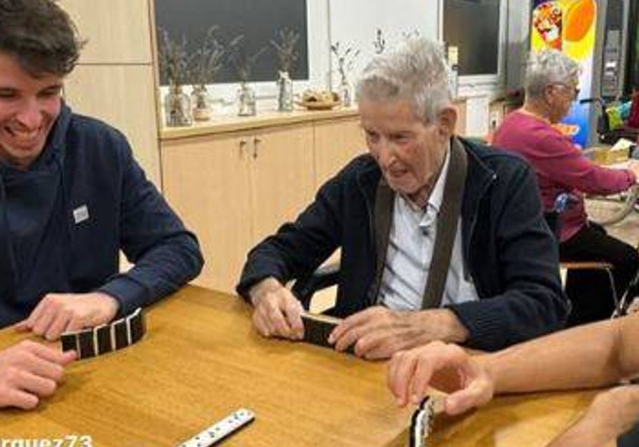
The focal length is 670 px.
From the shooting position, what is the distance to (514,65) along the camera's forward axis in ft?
27.3

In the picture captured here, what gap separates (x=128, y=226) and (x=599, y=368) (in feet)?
4.03

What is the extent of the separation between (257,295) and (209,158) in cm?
218

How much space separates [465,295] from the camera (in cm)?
168

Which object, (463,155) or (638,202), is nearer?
(463,155)

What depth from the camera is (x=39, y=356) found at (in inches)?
42.8

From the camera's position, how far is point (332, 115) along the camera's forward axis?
4.39 meters

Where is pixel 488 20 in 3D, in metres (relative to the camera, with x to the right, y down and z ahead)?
(1.90, -2.28, 7.68)

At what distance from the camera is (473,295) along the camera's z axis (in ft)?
5.49

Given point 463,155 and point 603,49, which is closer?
point 463,155

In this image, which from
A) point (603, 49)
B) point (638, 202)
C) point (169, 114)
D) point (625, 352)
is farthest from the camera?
point (603, 49)

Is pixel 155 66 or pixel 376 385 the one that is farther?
pixel 155 66

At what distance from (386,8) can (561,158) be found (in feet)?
10.2

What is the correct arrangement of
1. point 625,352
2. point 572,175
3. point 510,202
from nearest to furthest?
point 625,352
point 510,202
point 572,175

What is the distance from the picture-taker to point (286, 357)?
1215mm

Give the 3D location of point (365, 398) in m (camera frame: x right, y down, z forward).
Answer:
(0.07, 0.28, 1.05)

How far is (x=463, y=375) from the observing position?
1024 millimetres

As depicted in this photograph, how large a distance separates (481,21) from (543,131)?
4933 mm

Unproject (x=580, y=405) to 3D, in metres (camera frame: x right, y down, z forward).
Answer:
(0.40, 0.28, 1.01)

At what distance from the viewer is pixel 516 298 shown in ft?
4.70

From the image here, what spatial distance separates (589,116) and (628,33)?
96cm

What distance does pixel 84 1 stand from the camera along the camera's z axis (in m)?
2.94

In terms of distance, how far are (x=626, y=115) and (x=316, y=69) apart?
3021mm
